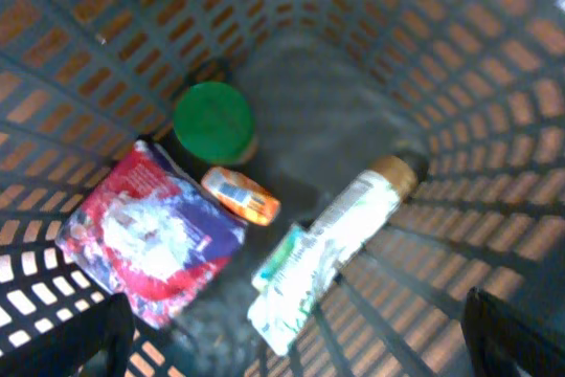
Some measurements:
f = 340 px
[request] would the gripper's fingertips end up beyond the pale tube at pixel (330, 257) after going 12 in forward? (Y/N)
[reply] Y
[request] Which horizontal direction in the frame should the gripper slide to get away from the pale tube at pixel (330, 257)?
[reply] left
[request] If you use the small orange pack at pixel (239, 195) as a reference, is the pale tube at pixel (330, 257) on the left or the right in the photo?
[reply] right
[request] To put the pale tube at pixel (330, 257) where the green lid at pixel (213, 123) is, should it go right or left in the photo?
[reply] left
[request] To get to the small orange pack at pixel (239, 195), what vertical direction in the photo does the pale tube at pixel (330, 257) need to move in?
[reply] up
